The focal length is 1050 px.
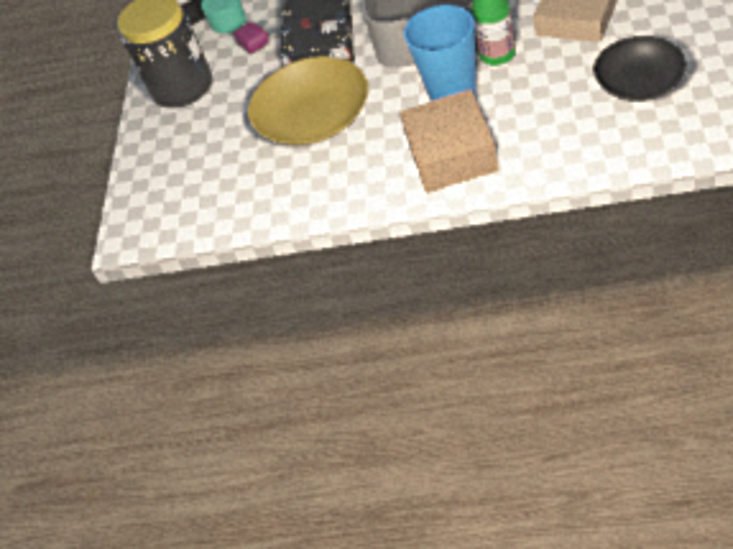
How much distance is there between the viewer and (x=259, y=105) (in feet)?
4.380

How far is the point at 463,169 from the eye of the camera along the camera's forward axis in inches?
46.90

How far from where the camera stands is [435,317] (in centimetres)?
198.7

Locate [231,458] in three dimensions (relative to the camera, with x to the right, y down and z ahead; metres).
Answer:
(-0.243, 0.331, 1.900)

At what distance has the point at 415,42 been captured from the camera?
1250mm

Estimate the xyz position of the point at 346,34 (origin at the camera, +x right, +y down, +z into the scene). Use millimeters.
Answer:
(-26, -314, 1365)

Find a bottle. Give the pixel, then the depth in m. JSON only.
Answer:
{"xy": [494, 21], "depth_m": 1.263}

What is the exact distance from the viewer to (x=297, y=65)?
1.357 meters

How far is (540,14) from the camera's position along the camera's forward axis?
1310 millimetres

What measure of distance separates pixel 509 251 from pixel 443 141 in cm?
88.7

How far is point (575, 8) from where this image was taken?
1.301 m

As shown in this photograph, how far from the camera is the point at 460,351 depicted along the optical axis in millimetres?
1928

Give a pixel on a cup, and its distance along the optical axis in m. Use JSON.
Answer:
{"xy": [443, 65], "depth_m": 1.209}
